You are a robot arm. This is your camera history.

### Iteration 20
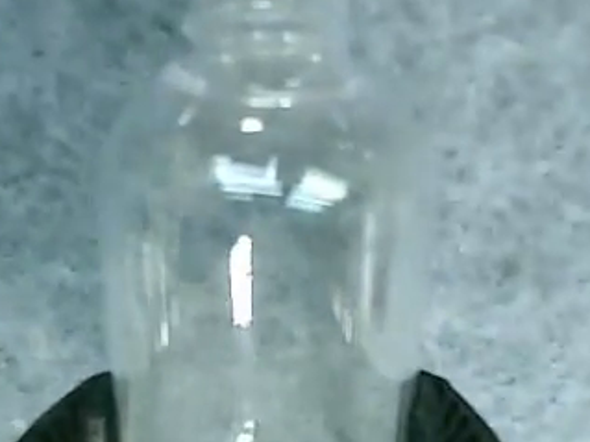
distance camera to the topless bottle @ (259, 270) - 12.0 cm.

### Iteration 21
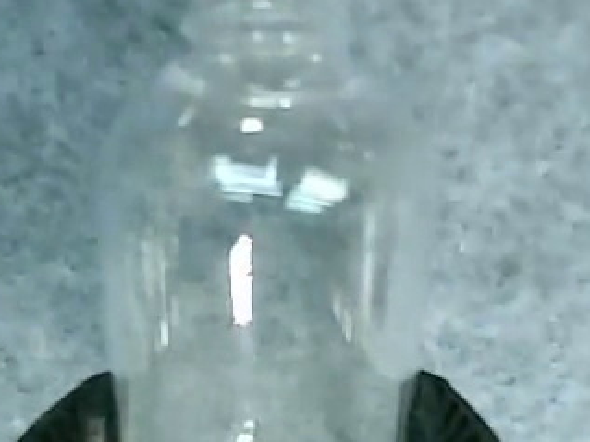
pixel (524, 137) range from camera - 11.8 cm.

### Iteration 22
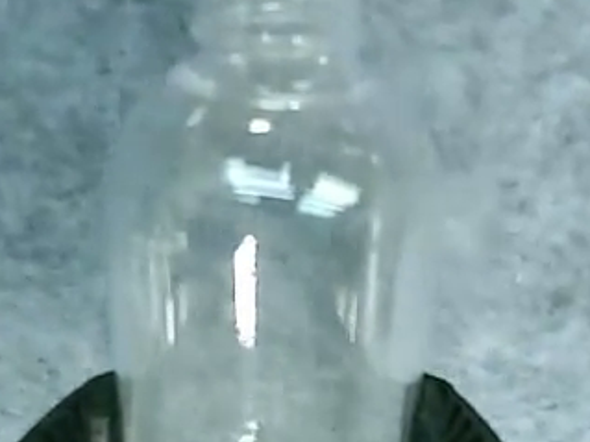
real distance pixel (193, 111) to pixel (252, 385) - 4.3 cm.
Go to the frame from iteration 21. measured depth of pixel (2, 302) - 13.5 cm.
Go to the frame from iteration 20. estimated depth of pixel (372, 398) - 12.8 cm.
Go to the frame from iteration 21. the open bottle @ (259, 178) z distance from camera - 11.5 cm.
